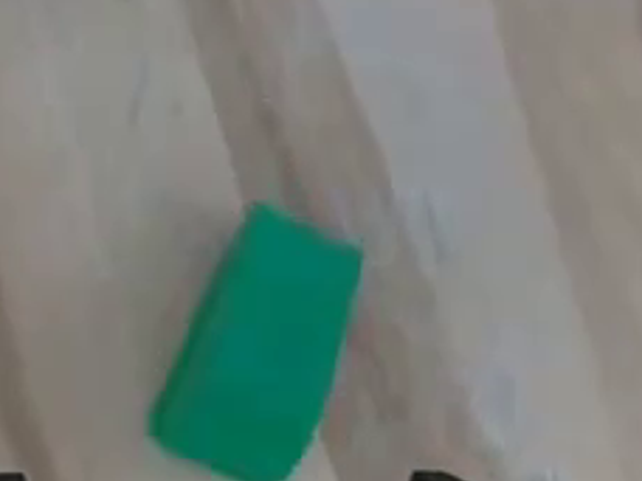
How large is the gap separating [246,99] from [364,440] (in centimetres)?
5.7

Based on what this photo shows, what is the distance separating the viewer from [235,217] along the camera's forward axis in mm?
143

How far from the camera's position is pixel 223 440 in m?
0.137

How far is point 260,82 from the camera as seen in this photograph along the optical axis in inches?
5.69

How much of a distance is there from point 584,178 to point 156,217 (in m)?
0.069

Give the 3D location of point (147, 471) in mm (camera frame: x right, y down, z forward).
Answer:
(-27, 36, 138)

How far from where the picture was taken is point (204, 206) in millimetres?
142

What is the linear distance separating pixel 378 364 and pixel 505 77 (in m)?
0.049

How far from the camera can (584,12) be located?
160 millimetres

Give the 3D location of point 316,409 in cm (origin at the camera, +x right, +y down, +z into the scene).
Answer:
(-0.1, 2.6, 14.1)

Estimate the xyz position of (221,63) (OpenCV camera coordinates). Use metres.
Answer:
(-0.016, -0.027, 0.143)

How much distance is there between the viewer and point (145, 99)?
139 mm

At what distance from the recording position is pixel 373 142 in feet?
0.490

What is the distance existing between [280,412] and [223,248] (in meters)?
0.027

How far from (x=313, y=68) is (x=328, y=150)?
0.013 meters

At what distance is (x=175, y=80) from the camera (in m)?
0.141

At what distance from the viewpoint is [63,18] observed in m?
0.136

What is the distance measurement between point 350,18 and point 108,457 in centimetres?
7.8
